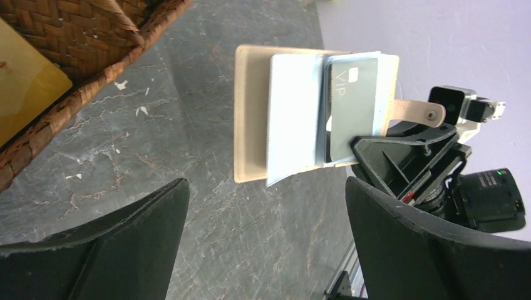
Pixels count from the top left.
[INFO] the brown woven wicker basket at 92,34 along-axis offset from the jaw tips: 2.3 inches.
[INFO] the brown woven wicker basket at 92,34 side-to-side offset from the jaws: Left 3.6 inches.
[INFO] range to the grey VIP credit card at 352,81 from gripper tips: 4.9 inches.
[INFO] the beige card holder at 417,112 lateral offset from the jaws: Right 5.7 inches.
